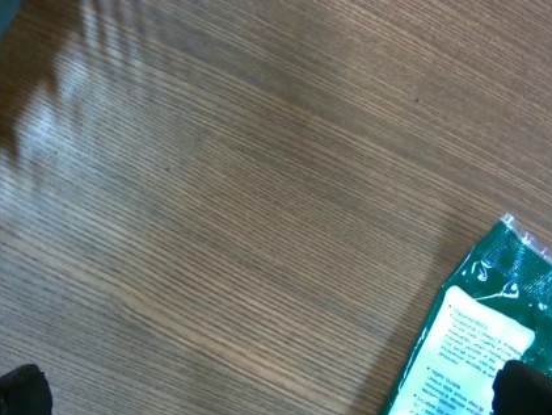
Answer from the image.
Operator: how far forward must the claw go to be level with the green packet near 521,309
(in centimetres) Just the number.
Robot: 11.8
Operator: How much left-right adjustment before the fingers are lined up with the green packet near 521,309 (centimetres)? Just the number. Count right as positive.
Robot: 13.4
